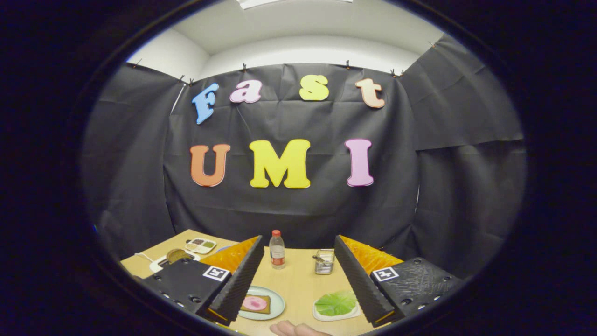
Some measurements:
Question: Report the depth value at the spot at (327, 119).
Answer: 0.84 m.

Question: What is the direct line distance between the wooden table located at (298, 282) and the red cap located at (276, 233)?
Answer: Looks like 0.26 m.

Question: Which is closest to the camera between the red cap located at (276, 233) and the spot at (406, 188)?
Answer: The nearer one is the red cap located at (276, 233).

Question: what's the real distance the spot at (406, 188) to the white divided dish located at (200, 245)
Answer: Roughly 1.26 m.

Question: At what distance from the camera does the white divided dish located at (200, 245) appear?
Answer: 0.57 m from the camera.

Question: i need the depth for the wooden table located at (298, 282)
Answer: I'd say 0.43 m.

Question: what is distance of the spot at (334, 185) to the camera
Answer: 0.83 m or so.

